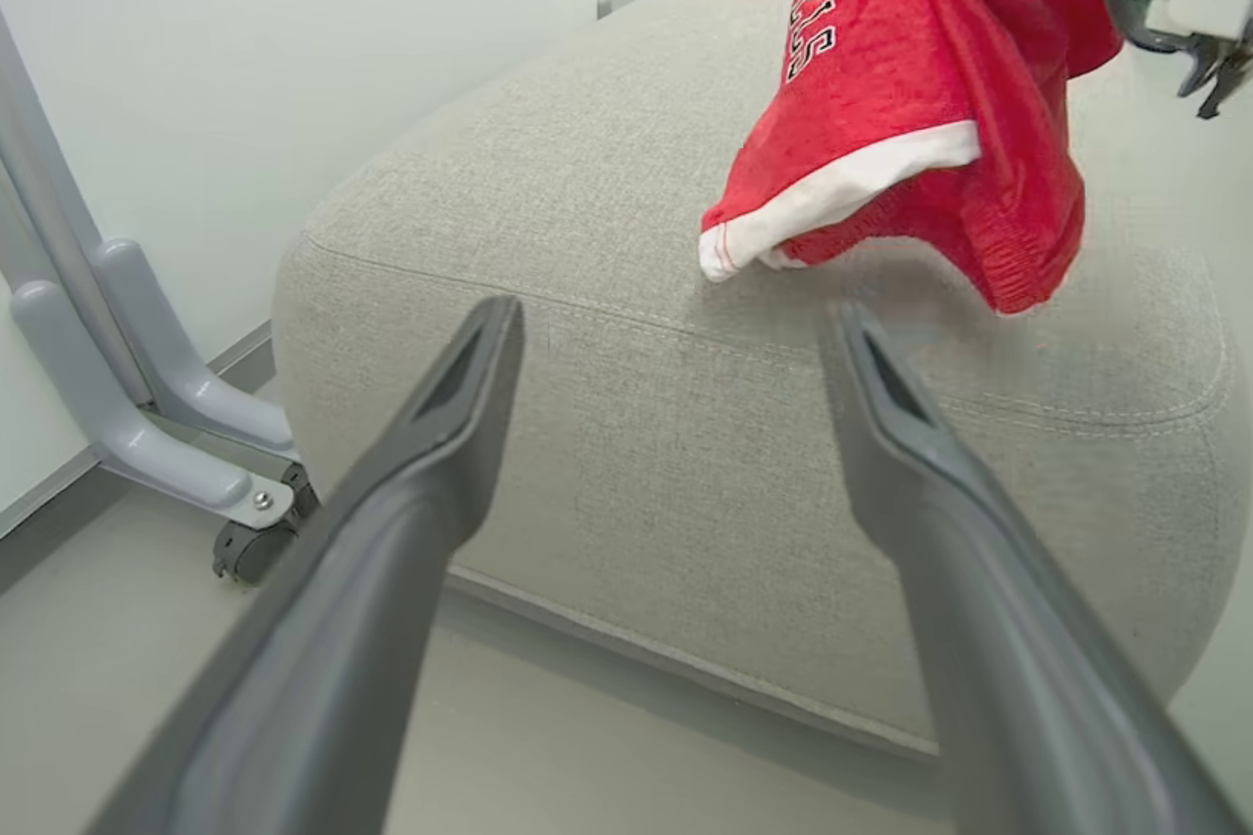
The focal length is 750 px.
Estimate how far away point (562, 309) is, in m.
0.394
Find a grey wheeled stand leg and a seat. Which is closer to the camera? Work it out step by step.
Grey wheeled stand leg: pixel (84, 373), depth: about 64.4 cm
Seat: pixel (660, 446), depth: about 37.9 cm
Depths: 37.9 < 64.4
Answer: seat
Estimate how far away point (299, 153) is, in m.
0.821
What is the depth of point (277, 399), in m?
0.811
